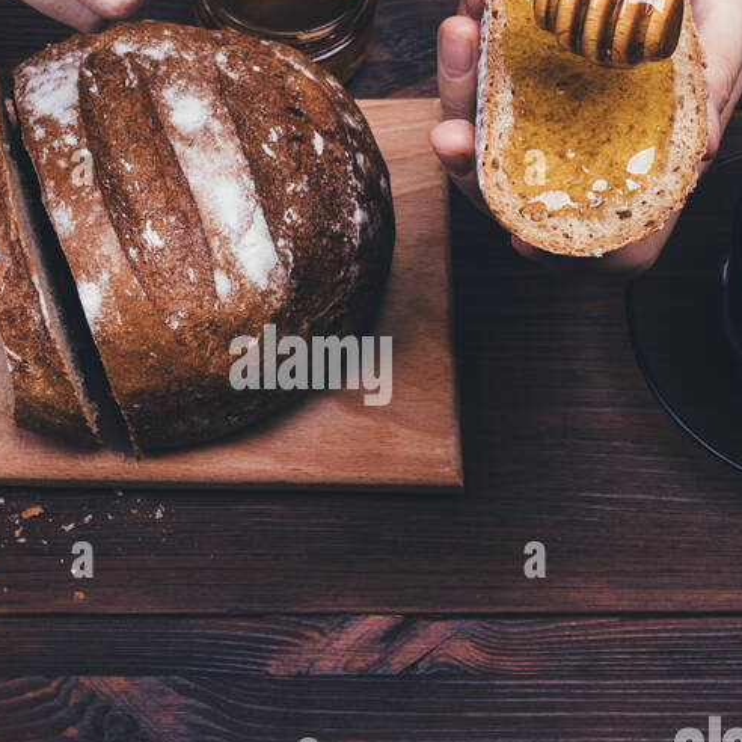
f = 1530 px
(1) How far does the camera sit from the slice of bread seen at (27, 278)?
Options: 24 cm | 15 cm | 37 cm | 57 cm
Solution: 57 cm
